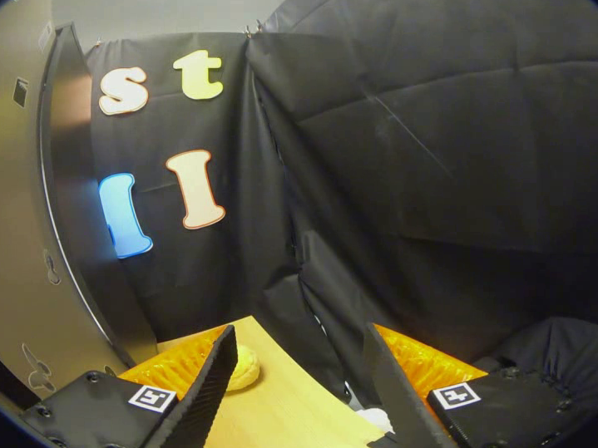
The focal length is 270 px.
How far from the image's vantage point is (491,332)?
1.444 feet

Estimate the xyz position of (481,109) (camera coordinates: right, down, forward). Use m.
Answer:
(0.291, -0.205, 0.313)

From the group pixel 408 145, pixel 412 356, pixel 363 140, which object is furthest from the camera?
pixel 363 140

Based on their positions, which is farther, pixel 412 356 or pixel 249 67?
pixel 249 67

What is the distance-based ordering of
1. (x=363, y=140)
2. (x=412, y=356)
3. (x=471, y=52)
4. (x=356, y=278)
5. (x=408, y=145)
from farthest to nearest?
1. (x=356, y=278)
2. (x=363, y=140)
3. (x=408, y=145)
4. (x=471, y=52)
5. (x=412, y=356)

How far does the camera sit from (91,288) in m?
0.306

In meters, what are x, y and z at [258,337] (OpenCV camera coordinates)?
(-0.133, 0.423, 0.797)

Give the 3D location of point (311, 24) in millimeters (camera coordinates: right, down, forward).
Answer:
(37, -656, 564)

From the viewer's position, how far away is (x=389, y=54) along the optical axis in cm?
40.9

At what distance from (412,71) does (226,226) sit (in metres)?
0.853

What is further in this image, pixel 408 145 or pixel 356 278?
pixel 356 278

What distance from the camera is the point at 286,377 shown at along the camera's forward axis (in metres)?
0.601

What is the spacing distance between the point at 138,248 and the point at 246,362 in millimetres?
540

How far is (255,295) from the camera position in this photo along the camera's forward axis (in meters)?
1.081

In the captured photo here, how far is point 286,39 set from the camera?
0.691 metres

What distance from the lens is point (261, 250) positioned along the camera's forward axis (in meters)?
1.037

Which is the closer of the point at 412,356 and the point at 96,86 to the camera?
the point at 412,356

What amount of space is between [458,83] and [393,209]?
0.341 meters

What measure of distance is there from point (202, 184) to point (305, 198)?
383mm

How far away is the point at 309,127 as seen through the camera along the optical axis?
0.708 meters

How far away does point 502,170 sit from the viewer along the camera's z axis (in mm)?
325

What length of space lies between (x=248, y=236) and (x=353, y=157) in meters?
0.586

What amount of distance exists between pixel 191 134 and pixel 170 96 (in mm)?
196
